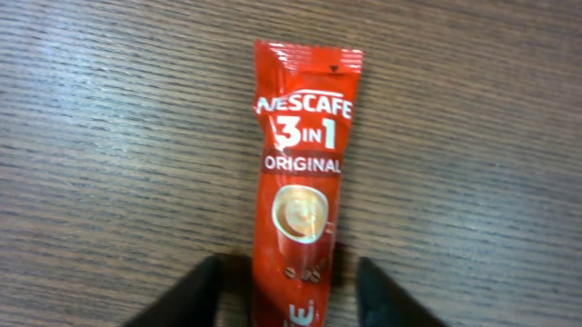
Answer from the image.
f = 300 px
distance from camera to the point at (270,128) in inches? 3.3 in.
What's the range from the camera to the point at (332,291) in inches? 3.9 in.
Find the distance between the point at (31,249) and the camera. Report lengths in inches. 3.8 in.
